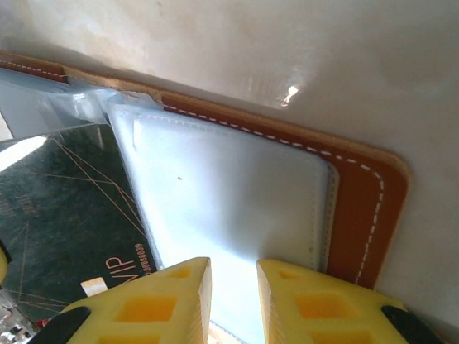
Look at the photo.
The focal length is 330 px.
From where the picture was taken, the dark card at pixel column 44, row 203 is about 101 mm away.
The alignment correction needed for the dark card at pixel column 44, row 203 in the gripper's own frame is 60 mm left and 13 mm up.
